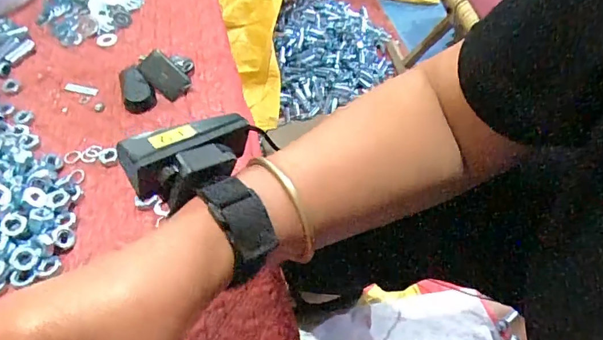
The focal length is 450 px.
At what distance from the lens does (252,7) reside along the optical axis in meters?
1.02

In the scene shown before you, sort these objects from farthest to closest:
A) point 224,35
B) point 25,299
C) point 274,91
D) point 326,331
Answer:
point 274,91, point 326,331, point 224,35, point 25,299

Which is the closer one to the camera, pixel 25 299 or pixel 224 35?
pixel 25 299

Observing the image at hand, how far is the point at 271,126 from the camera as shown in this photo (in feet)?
3.35

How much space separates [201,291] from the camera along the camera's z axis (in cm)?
21.0

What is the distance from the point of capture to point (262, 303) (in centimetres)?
32.0

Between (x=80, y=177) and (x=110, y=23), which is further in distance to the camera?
(x=110, y=23)

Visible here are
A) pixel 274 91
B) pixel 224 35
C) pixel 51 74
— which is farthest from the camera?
pixel 274 91

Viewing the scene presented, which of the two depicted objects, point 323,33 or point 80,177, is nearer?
point 80,177

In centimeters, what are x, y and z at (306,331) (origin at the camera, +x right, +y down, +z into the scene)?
(0.7, 24.9, 69.7)

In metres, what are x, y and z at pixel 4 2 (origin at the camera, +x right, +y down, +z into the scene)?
(-0.339, -0.192, 0.516)

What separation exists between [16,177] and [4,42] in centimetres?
19.6

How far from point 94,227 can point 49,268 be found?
42mm

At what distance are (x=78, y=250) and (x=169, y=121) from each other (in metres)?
0.14

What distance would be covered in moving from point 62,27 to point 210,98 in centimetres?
21.6

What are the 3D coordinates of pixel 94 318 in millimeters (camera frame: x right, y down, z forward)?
(-84, 60, 182)

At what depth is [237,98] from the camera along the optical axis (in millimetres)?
456

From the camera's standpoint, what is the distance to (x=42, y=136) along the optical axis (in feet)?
1.36

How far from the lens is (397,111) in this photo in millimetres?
293

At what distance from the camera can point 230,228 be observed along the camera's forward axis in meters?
0.22

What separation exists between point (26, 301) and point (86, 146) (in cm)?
25.2

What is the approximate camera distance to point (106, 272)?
0.20 m

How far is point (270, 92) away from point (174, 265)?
0.84 metres
